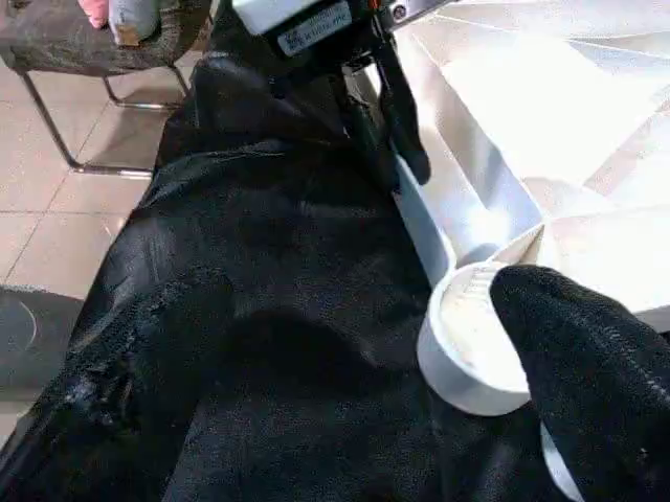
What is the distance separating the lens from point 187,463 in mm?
152

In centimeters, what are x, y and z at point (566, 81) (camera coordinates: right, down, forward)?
(19.1, -14.6, 33.8)

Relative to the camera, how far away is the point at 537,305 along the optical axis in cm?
8.1

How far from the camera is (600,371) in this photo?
0.064 m

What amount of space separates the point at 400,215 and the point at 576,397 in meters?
0.176

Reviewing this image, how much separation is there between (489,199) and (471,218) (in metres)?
0.016

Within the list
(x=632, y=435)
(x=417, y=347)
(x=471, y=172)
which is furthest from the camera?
(x=471, y=172)

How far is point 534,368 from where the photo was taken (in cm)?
8.1

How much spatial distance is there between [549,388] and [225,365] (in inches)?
5.20

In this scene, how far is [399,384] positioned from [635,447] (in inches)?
4.74

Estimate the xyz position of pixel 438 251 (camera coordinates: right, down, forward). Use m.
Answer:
(0.050, -0.002, 0.201)

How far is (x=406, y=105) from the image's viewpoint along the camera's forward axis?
23.0cm

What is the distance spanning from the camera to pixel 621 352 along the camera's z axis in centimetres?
6.3

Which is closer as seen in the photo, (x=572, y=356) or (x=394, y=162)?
(x=572, y=356)

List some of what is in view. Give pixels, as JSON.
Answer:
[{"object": "chair", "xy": [85, 43]}]

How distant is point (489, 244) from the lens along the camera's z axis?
0.231m

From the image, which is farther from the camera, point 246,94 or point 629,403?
point 246,94

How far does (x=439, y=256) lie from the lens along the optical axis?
0.655 feet
